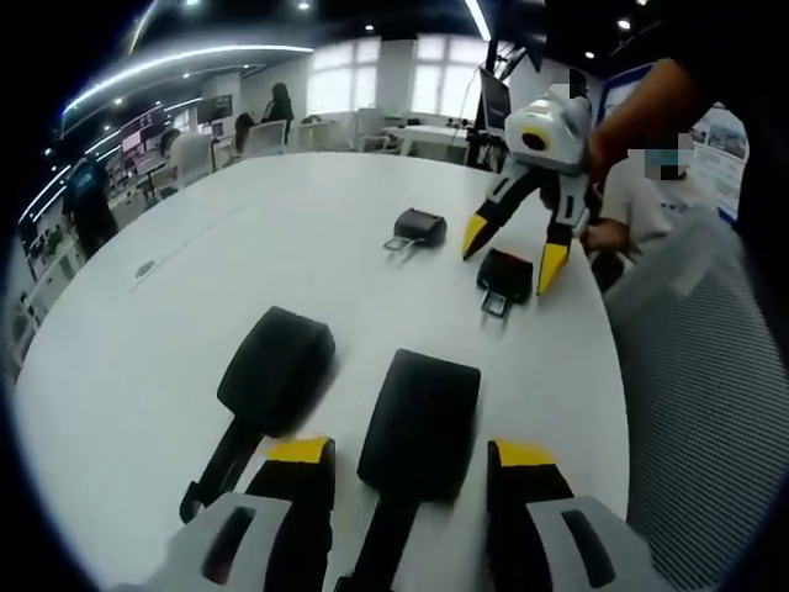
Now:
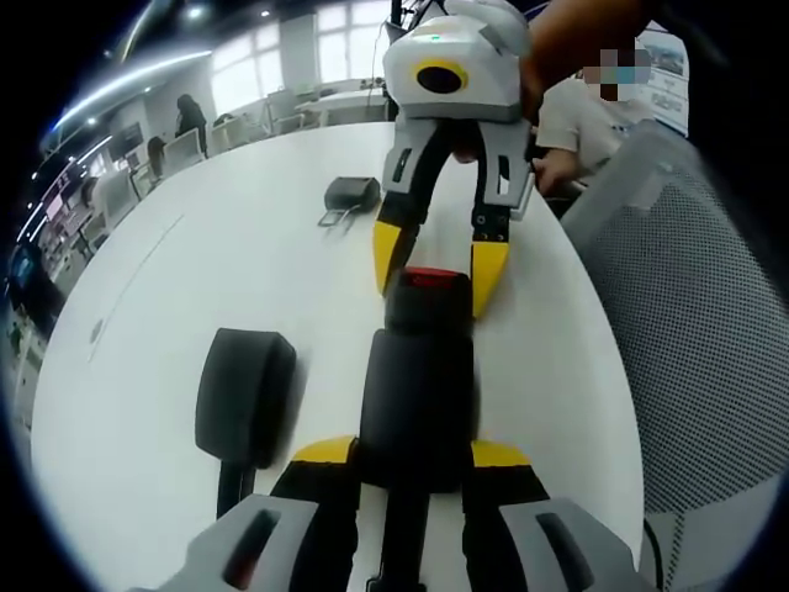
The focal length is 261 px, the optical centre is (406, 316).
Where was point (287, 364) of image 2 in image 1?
[327, 351]
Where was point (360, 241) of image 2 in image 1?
[417, 270]
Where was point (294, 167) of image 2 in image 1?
[371, 187]
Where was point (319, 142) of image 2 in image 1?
[399, 169]
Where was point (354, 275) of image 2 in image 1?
[405, 298]
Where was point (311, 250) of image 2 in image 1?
[371, 267]
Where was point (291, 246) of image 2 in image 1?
[354, 257]
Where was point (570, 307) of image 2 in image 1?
[591, 374]
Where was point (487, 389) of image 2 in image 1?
[496, 426]
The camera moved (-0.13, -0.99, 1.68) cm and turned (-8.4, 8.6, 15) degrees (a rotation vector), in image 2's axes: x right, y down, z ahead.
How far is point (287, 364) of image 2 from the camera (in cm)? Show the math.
In image 1: (327, 351)
Lens distortion: too large to triangulate
Depth ≈ 13.6 cm
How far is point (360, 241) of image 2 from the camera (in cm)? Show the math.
In image 1: (417, 270)
Lens distortion: small
Corrected for the turn = (417, 270) rotated by (8.4, -8.6, -15) degrees = (360, 233)
Parallax in y = 233 - 241 = -8 px, too small to triangulate
Depth ≈ 22.0 cm
